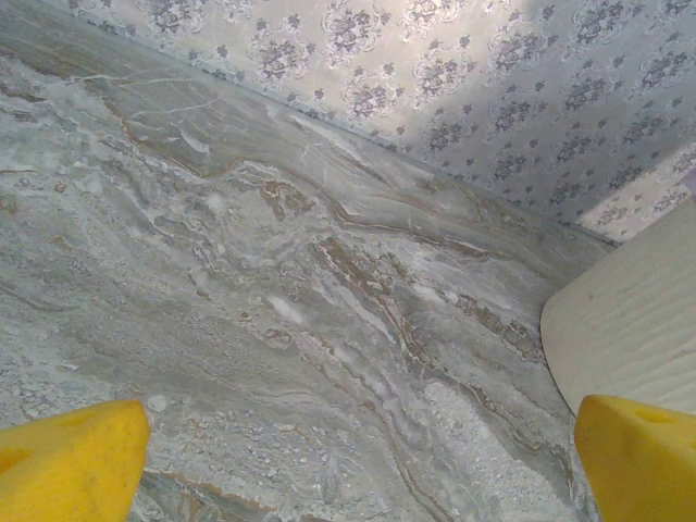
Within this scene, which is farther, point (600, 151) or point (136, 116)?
point (600, 151)

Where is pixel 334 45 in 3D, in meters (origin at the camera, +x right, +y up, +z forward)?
(-0.021, 0.237, 0.464)

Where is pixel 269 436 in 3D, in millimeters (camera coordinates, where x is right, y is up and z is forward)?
(-55, -114, 278)

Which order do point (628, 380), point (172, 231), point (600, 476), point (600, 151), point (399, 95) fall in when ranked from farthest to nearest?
point (600, 151) > point (399, 95) > point (628, 380) > point (172, 231) > point (600, 476)

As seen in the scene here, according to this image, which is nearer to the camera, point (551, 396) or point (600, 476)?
point (600, 476)

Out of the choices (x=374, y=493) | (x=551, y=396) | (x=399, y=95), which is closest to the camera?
(x=374, y=493)

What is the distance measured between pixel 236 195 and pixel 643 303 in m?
0.373

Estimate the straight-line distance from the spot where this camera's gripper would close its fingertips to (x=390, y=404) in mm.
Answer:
257

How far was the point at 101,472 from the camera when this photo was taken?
79mm

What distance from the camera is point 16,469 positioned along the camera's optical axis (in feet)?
0.208

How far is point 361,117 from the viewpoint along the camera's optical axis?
53.8 centimetres

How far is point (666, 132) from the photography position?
22.48 inches

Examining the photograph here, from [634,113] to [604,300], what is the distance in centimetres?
29.1

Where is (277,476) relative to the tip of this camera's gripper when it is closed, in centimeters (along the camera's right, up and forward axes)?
(-4.9, -10.0, 17.4)

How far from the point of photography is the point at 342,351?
1.120 ft

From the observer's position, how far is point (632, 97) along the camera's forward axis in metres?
0.527

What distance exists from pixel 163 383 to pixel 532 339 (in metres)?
0.375

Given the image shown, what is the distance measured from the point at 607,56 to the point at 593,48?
2.2 centimetres

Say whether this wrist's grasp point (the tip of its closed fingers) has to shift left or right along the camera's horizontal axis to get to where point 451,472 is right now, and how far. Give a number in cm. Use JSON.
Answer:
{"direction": "right", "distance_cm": 7.5}

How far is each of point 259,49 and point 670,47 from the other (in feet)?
1.517

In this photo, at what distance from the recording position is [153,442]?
9.65 inches

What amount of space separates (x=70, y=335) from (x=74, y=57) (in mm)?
270

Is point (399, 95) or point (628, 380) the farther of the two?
point (399, 95)

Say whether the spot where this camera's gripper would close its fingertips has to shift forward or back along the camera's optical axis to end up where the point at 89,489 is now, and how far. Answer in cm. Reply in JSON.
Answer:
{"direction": "back", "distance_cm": 1.8}

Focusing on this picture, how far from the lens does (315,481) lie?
0.276 m

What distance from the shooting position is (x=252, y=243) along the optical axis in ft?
1.176

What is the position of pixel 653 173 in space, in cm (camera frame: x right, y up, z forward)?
(44.7, 13.2, 63.0)
